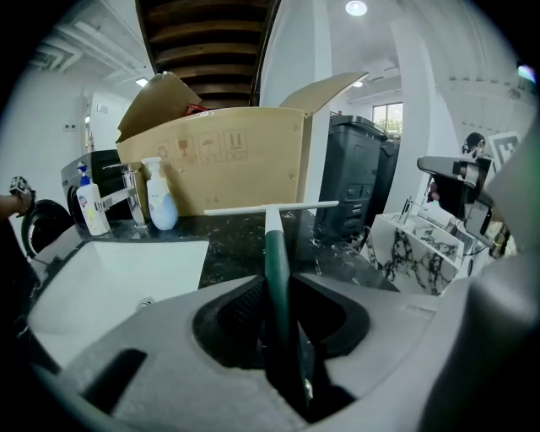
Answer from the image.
- Locate a dark green handle and estimate the distance from the camera (m).
= 276,257, 0.114 meters
- distance from camera to the blade? In m, please. Leave out the unit.
= 0.170
